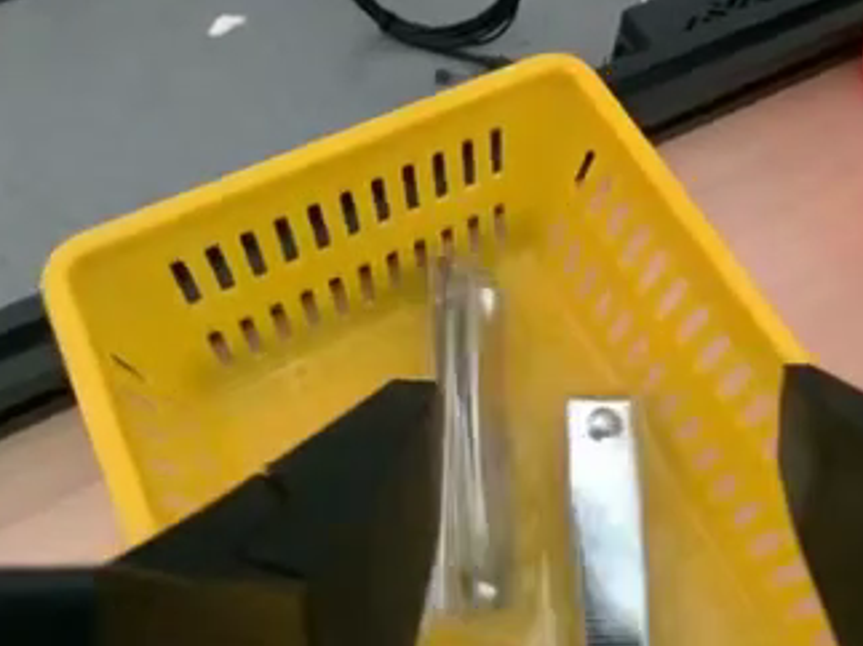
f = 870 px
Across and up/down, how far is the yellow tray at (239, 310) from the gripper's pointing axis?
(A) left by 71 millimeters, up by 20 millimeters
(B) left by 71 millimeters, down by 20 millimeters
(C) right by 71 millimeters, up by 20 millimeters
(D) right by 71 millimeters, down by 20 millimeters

(B)

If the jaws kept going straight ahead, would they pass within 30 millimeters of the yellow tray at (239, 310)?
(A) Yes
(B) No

(B)

